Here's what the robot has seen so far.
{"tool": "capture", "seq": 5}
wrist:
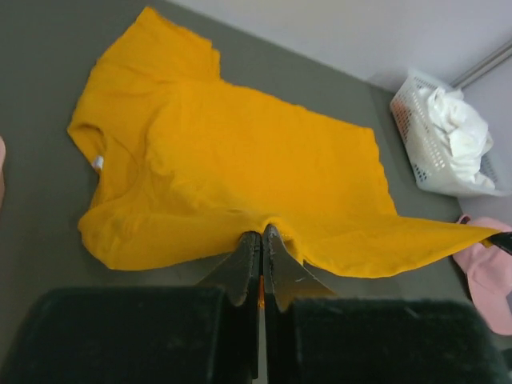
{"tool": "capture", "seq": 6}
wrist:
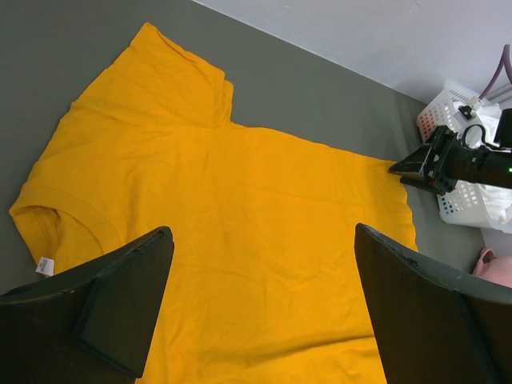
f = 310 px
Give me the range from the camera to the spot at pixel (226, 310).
37.3 centimetres

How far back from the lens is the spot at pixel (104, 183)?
34.3 centimetres

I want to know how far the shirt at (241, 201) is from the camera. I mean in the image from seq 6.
43.4 centimetres

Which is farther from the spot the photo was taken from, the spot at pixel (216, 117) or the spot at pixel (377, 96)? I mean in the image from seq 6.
The spot at pixel (377, 96)

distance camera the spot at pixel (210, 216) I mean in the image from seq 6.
40.2 centimetres

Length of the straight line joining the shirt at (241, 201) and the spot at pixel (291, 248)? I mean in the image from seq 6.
10.1 centimetres

